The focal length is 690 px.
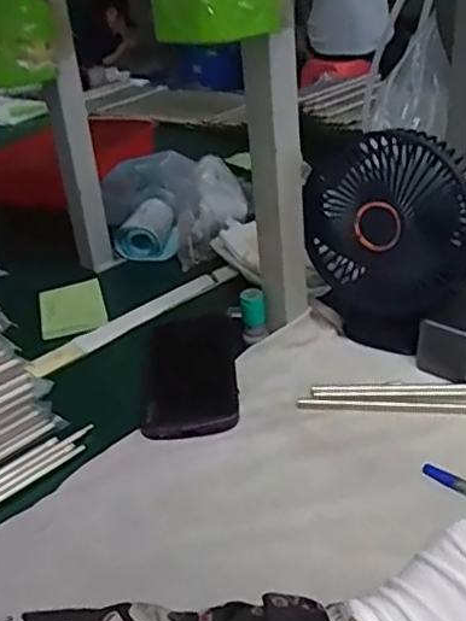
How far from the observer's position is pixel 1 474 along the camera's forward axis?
0.52 metres

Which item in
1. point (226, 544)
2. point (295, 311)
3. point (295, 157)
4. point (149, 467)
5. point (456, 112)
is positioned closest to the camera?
point (226, 544)

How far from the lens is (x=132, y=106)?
1.68 metres

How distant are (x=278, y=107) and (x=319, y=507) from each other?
300 mm

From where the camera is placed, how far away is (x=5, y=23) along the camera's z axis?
2.050ft

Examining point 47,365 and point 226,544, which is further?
point 47,365

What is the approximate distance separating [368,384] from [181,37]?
0.31 metres

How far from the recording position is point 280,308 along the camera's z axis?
61.9 centimetres

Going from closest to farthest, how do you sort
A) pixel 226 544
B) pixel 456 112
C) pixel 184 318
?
pixel 226 544
pixel 184 318
pixel 456 112

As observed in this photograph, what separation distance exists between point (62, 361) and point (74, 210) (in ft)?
0.74

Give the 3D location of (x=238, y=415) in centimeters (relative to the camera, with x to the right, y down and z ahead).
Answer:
(0.4, 8.5, 55.2)

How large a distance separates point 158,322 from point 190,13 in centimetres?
33.4

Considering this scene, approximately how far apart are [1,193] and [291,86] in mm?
810

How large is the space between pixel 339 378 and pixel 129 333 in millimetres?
228

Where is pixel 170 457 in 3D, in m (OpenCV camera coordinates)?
(-0.047, 0.111, 0.515)

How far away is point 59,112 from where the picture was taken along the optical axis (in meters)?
0.74

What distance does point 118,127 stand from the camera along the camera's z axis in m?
1.18

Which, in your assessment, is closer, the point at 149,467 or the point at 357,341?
the point at 149,467

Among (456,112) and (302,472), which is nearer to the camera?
(302,472)

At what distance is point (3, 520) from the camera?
479mm

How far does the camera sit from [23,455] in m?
0.53

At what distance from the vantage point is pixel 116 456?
0.52 metres

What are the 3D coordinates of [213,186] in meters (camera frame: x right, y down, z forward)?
(-0.024, -0.148, 0.815)
